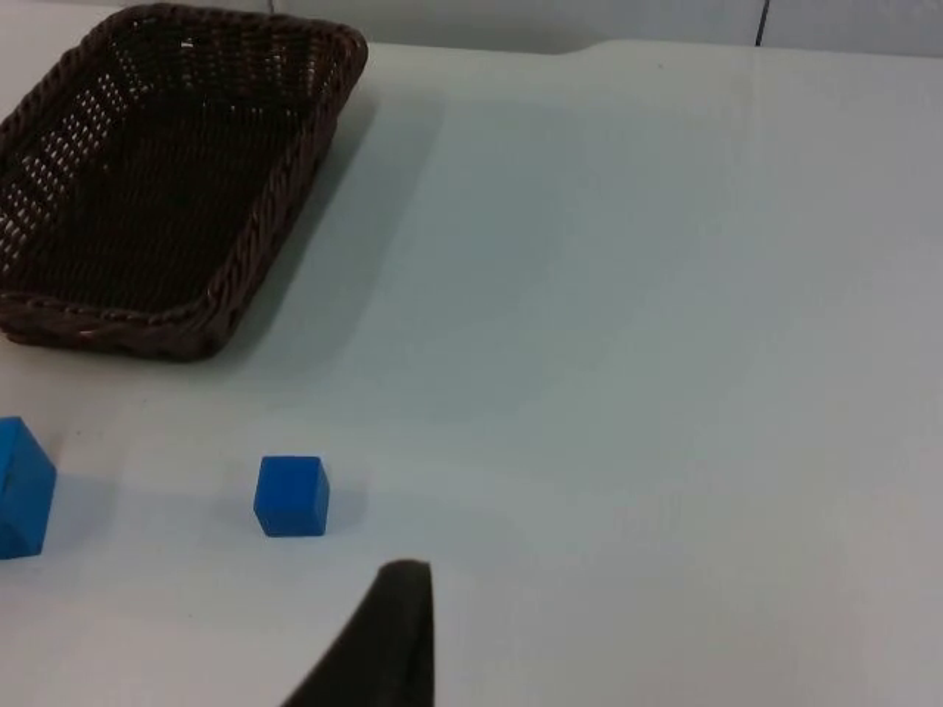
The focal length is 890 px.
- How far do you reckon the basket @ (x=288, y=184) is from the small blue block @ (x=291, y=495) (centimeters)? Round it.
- 19 cm
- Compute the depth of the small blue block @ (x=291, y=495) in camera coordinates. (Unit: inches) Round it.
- 17 in
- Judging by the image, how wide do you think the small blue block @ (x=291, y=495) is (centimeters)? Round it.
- 4 cm
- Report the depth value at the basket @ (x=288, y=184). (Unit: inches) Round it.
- 20 in
